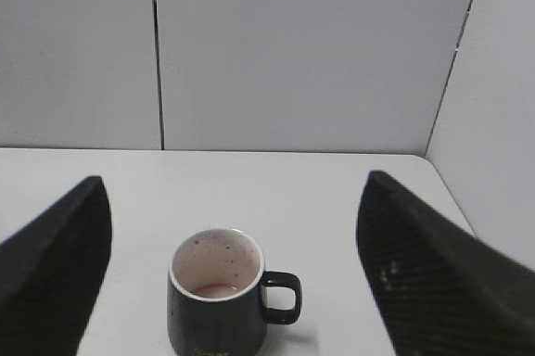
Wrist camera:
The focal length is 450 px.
How far apart are the fingertips and the mug at 218,313? Reply in plain English. Estimated at 25.7 cm.
